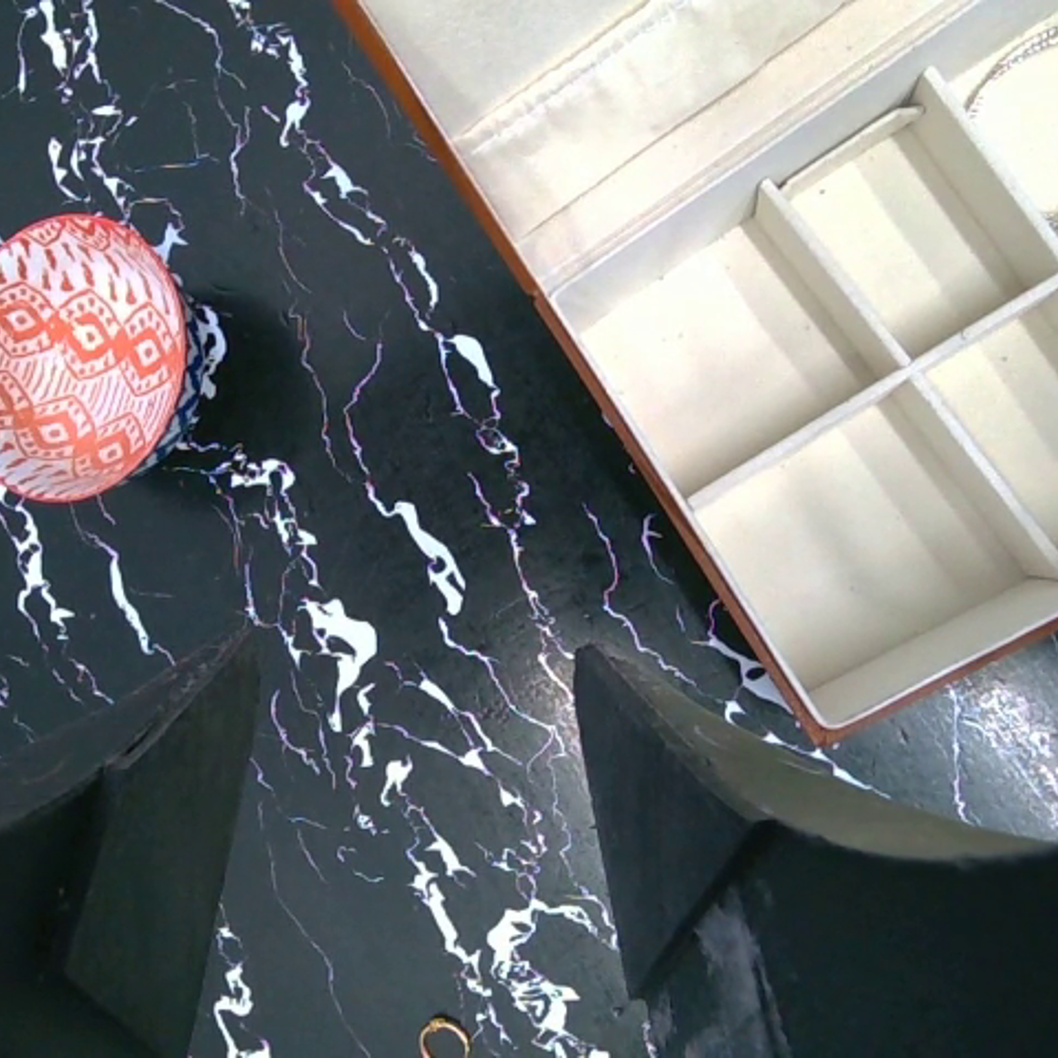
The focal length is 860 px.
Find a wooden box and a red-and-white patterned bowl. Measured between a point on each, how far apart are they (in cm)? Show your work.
Wooden box: pixel (801, 270), depth ≈ 30.2 cm
Red-and-white patterned bowl: pixel (71, 351), depth ≈ 39.5 cm
Offset across the image ≈ 29.7 cm
Depth offset = 39.5 - 30.2 = 9.3 cm
Straight-line distance = √(offset across the image² + depth offset²) = √(29.7² + 9.3²) = 31.1 cm
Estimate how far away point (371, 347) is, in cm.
36.8
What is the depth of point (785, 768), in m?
0.088
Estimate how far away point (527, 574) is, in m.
0.348
